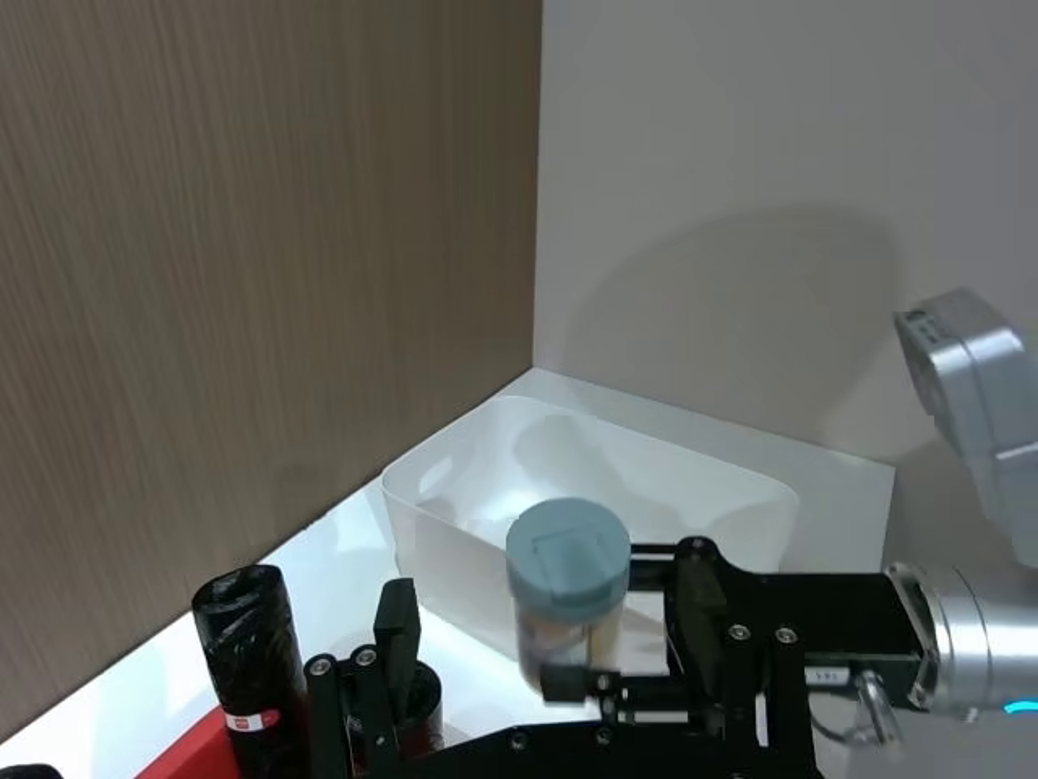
From the image, the width of the lid at pixel (568, 547) is estimated at 4.7 cm.
The lid at pixel (568, 547) sits 25.1 cm from the camera.
